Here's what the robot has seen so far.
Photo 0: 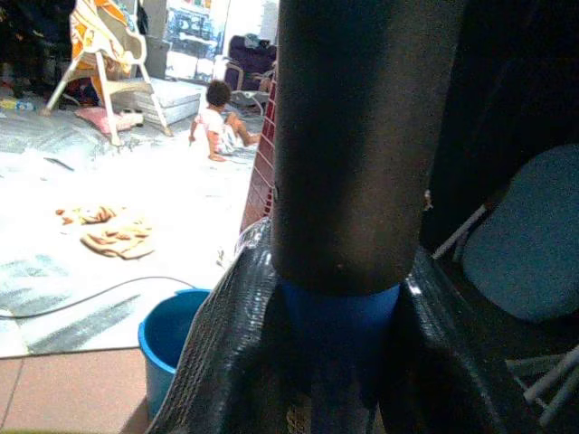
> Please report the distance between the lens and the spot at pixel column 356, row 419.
7.5 centimeters
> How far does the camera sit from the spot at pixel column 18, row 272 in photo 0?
113.6 centimeters
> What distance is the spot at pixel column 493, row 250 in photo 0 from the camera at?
92.0 centimeters
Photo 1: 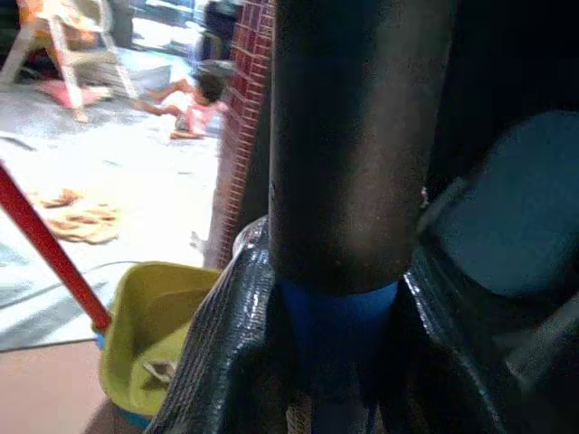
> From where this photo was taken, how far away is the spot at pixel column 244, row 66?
75.0 centimeters
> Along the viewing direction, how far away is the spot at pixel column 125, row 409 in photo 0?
85.9 centimeters
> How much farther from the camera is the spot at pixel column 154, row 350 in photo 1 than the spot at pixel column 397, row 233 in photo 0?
57.5 centimeters
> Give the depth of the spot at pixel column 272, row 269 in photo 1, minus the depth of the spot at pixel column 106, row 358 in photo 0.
-89.6 centimeters
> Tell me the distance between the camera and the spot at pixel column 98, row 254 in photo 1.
120.1 centimeters
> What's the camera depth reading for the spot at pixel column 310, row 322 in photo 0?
6.1 centimeters
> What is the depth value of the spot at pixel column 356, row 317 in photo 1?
6.1 centimeters
